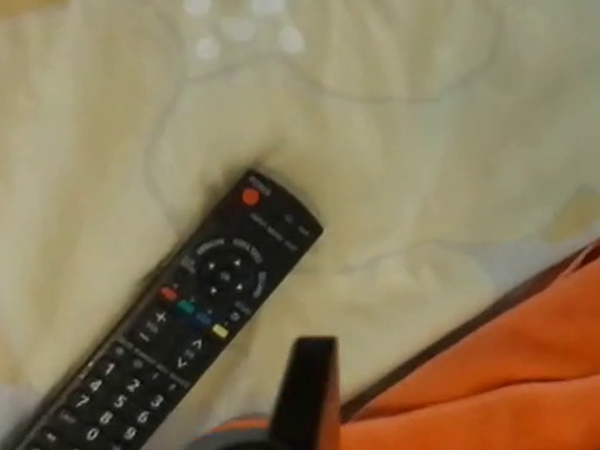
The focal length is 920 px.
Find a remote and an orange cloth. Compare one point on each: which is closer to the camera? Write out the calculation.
Remote: pixel (106, 409), depth ≈ 44.9 cm
Orange cloth: pixel (547, 438), depth ≈ 49.7 cm
Comparison: 44.9 < 49.7
Answer: remote
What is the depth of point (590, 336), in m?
0.505
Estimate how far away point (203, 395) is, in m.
0.474
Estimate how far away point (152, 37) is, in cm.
44.9
